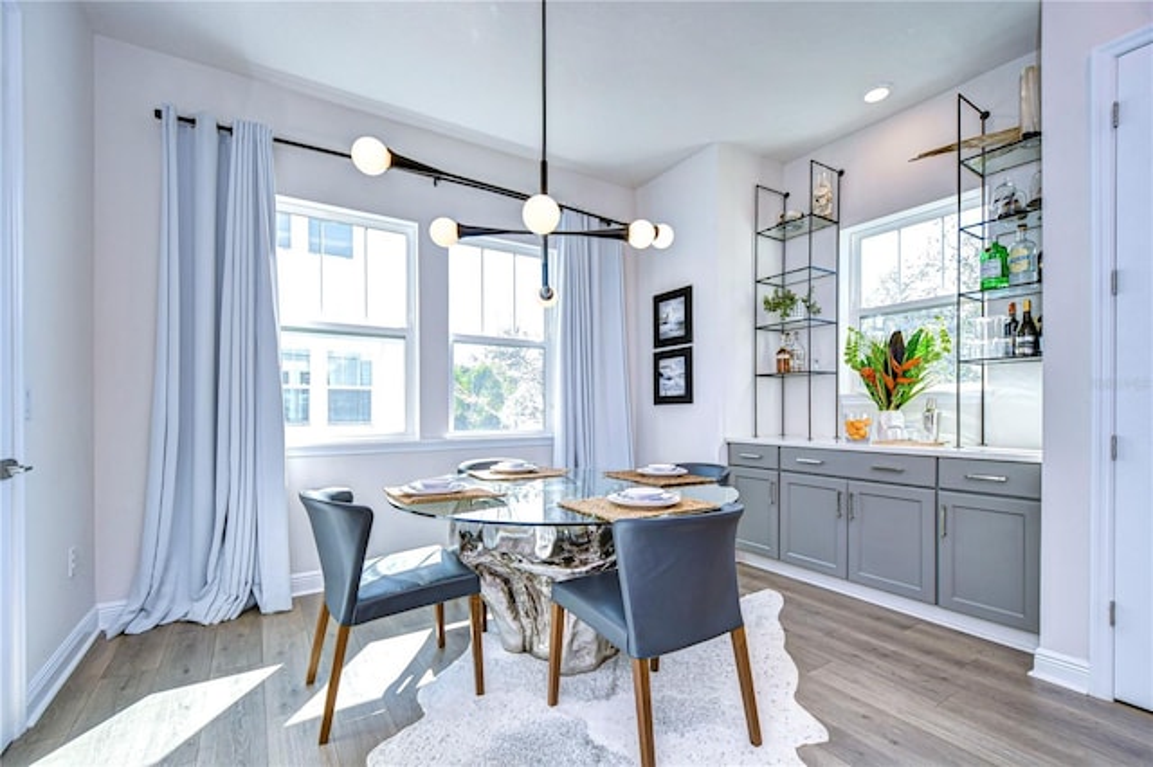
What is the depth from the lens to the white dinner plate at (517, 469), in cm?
274.6
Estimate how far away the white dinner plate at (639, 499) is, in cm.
192.0
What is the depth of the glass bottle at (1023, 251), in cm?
262.5
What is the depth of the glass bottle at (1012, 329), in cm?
269.1
